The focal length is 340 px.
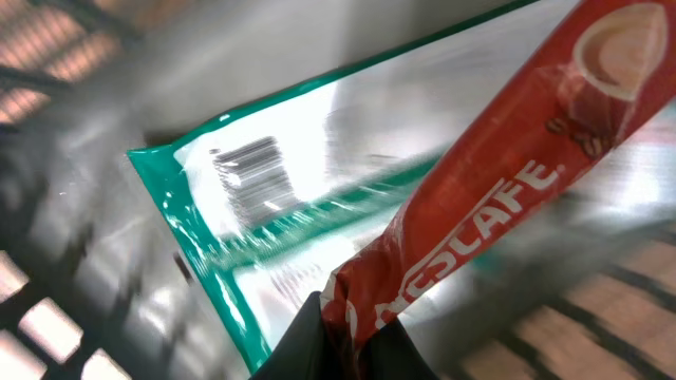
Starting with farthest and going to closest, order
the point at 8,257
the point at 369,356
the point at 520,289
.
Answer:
the point at 520,289 > the point at 8,257 > the point at 369,356

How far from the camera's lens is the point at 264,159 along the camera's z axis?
0.537 feet

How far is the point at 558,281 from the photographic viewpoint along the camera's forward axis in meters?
0.203

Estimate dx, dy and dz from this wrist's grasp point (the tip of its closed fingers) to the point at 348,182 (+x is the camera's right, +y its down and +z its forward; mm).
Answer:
(5, -38, 75)

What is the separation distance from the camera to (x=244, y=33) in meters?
0.154

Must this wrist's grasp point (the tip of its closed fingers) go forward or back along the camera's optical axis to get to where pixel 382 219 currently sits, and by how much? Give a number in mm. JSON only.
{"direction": "forward", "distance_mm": 82}

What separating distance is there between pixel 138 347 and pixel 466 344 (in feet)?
0.611

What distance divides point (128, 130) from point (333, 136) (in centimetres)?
9.7

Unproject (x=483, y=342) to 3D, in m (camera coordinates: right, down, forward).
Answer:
(0.086, 0.091, 0.205)

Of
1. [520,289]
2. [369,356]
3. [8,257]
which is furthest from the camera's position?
[520,289]

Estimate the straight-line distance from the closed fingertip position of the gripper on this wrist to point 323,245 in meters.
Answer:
0.082

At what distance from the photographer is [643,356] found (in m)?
0.163

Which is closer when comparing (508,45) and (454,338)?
(508,45)

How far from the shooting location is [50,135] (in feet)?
0.509

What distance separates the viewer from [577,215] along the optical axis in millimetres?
191

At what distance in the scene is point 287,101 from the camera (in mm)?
160

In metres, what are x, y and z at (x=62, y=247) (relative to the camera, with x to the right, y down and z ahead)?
(-0.138, 0.028, 0.169)

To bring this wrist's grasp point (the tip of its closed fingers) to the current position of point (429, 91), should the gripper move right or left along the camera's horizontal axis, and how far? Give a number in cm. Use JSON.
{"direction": "right", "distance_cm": 4.4}

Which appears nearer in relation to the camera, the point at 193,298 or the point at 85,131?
the point at 85,131

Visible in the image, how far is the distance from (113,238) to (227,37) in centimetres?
11.5

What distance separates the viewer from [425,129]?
16.8 centimetres

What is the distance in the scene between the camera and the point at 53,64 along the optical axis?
4.83 inches

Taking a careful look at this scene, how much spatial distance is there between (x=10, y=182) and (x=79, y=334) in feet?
0.254

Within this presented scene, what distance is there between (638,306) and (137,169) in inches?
10.42

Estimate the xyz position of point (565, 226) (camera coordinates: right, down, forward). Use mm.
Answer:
(128, 20, 193)

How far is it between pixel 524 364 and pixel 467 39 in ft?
0.566

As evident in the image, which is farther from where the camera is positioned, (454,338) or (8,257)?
(454,338)
